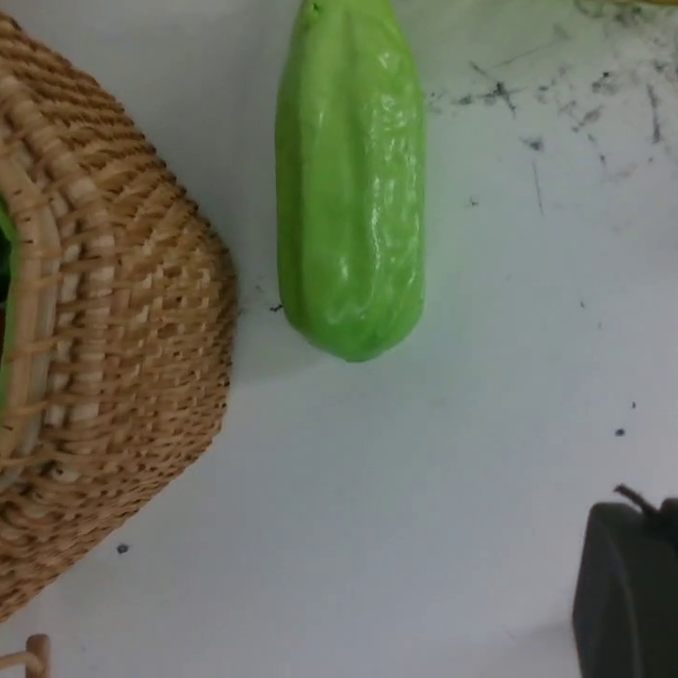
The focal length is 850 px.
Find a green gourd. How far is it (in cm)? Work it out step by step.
Pixel: (349, 97)
Edges: (276, 180), (424, 180)
Span in pixels = 424 − 276 = 148 px
Actual span ≈ 4.4 cm
Depth = focal length × actual span ÷ span in pixels = 850 × 4.4 ÷ 148 = 25.3 cm
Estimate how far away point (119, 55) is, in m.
0.314
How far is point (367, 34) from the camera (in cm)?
24.0
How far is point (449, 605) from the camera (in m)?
0.279
